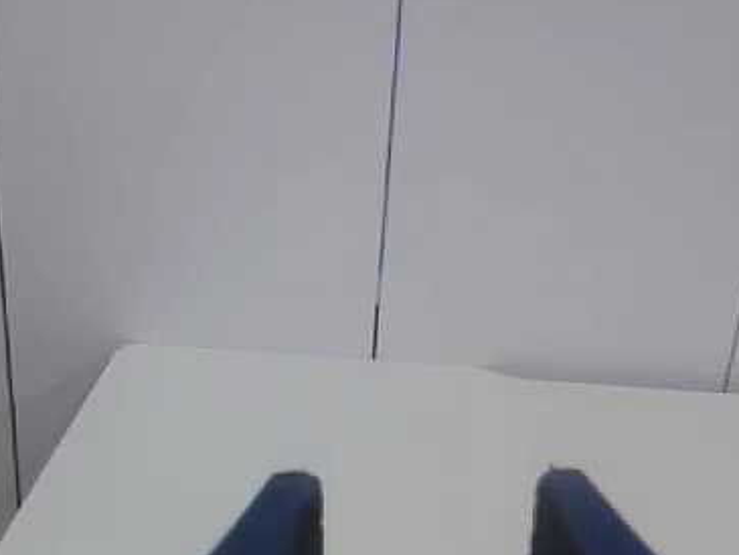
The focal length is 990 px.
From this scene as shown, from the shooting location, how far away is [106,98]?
38.90 inches

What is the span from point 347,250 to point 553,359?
0.26m

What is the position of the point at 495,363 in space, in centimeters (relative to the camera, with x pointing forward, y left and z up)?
(110.5, -14.0, -9.6)

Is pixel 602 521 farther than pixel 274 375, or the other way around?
pixel 274 375

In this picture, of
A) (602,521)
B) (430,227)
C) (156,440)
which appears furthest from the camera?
(430,227)

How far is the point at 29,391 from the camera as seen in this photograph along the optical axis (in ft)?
3.70

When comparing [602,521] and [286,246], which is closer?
[602,521]

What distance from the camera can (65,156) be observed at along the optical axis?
101.3 centimetres

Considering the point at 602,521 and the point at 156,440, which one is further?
the point at 156,440

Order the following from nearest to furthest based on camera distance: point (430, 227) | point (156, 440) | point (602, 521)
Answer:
point (602, 521)
point (156, 440)
point (430, 227)

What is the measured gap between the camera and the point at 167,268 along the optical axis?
106.3 centimetres

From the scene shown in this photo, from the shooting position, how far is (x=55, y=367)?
1.11 metres

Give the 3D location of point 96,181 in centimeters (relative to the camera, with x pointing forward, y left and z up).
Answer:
(102.4, 27.7, 9.7)

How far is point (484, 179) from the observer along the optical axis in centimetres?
101.9

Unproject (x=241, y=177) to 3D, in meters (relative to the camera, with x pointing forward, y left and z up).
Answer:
(1.020, 0.130, 0.102)

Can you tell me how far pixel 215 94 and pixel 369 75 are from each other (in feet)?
0.50

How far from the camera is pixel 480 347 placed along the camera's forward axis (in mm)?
1097

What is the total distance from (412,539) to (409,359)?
0.33 m

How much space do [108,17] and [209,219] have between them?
219 millimetres

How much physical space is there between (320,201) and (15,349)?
0.38 m

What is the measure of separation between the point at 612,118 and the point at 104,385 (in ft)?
1.88

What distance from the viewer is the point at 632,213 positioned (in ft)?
3.39

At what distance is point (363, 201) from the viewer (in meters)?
1.03
